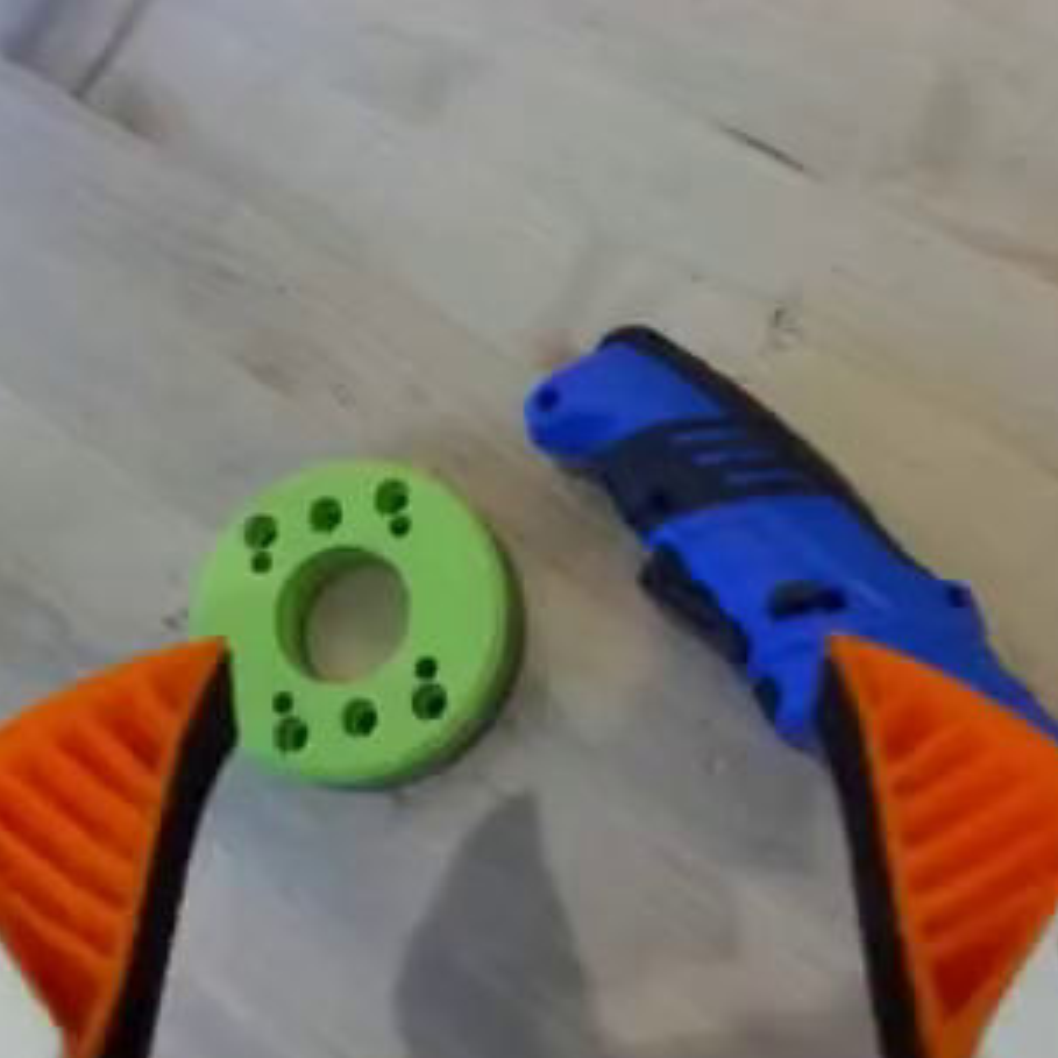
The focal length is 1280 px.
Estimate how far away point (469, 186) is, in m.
0.373
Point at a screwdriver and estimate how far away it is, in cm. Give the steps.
Location: (783, 567)
Opposite edges: (719, 652), (872, 514)
Span in the image = √((872 - 719)² + (652 - 514)²) = 206 px
Physical span ≈ 4.6 cm
Distance = focal length × physical span / span in the image = 1280 × 4.6 / 206 = 28.6 cm
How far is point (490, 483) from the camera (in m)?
0.352
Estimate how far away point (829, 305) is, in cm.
34.1
